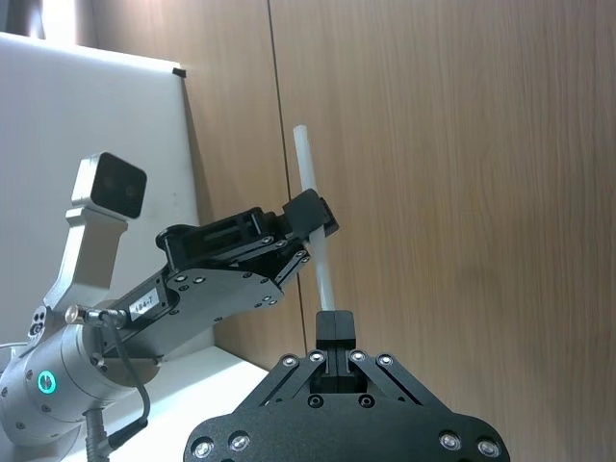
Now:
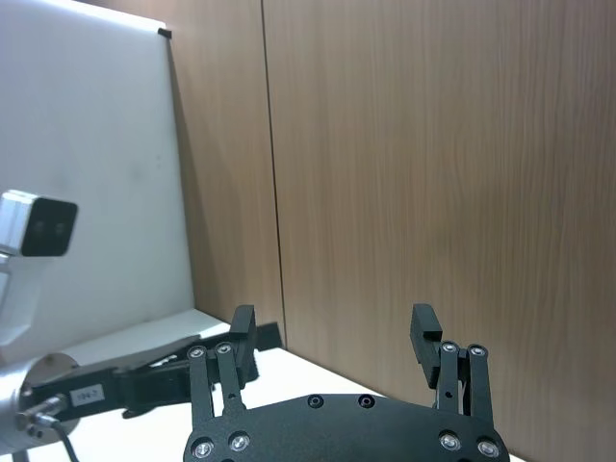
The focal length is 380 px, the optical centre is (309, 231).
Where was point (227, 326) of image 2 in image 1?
[248, 365]
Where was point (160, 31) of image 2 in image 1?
[174, 71]
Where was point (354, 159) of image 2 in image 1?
[373, 189]
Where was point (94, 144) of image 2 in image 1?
hidden
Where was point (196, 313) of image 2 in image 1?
[217, 350]
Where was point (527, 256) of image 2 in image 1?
[572, 288]
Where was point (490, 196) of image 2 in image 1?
[524, 224]
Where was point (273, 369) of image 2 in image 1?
hidden
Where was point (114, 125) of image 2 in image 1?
hidden
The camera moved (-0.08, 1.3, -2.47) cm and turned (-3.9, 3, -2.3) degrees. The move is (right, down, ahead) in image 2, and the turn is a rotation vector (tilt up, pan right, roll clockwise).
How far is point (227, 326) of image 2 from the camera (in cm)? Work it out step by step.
Same point in image 1: (248, 365)
Lens distortion: small
With the camera's turn undone = (248, 365) rotated by (3.9, -3, 2.3) degrees = (224, 335)
Shift in y = 335 - 326 = 9 px, too small to triangulate
Estimated depth ~ 85.0 cm
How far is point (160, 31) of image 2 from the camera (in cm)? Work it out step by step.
Same point in image 1: (174, 71)
Lens distortion: small
With the camera's turn undone = (174, 71) rotated by (3.9, -3, 2.3) degrees = (154, 30)
Shift in x = 154 - 160 = -6 px, too small to triangulate
Estimated depth ~ 83.3 cm
